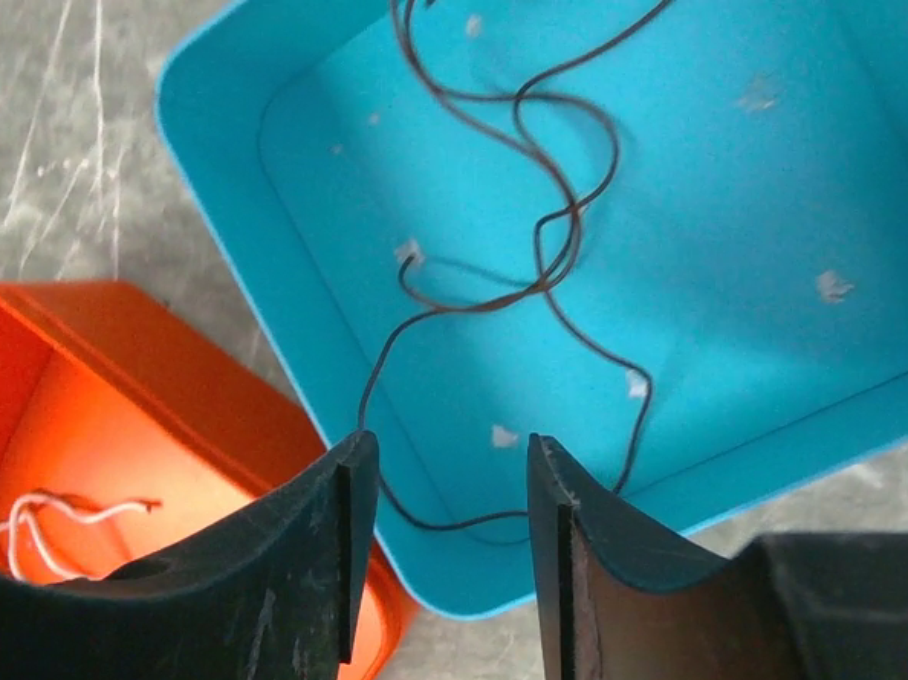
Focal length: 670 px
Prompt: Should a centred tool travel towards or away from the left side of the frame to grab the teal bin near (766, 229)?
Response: away from

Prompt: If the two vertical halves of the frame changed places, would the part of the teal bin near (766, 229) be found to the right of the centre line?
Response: no

